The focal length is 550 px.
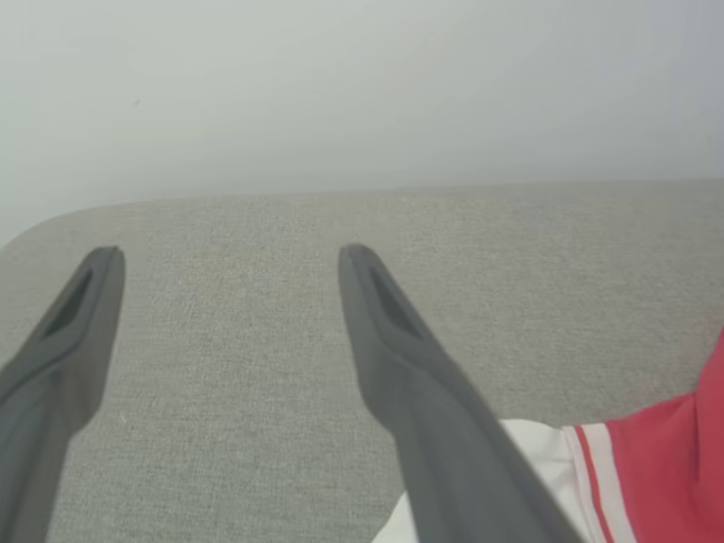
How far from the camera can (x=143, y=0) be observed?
0.540 m

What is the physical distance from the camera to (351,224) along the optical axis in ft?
1.436

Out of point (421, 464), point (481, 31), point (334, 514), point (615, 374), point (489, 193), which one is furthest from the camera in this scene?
point (481, 31)

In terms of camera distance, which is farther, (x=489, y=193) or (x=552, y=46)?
(x=552, y=46)

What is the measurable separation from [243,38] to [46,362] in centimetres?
57.1

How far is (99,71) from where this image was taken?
1.928ft

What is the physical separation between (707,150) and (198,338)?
59.7 cm

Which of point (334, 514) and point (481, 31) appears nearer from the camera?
point (334, 514)

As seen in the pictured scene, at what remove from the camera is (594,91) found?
2.003ft

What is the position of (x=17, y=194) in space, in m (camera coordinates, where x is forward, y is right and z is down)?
(0.694, -0.490, -0.107)

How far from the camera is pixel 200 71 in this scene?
59.0 cm

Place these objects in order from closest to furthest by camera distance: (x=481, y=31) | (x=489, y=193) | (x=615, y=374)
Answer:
(x=615, y=374)
(x=489, y=193)
(x=481, y=31)

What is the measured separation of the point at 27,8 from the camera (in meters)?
0.539

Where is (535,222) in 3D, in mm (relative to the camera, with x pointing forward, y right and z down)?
(429, 124, -37)

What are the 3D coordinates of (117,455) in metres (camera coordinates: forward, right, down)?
(0.267, -0.124, 0.095)

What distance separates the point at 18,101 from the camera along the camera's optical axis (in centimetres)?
60.9

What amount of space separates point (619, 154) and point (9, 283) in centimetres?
63.6

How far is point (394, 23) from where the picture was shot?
22.15 inches

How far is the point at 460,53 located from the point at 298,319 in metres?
0.381

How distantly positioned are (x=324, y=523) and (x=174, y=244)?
26.0cm

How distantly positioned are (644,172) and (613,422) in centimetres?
48.0

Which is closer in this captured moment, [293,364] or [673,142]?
[293,364]

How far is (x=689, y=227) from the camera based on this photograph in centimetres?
41.7
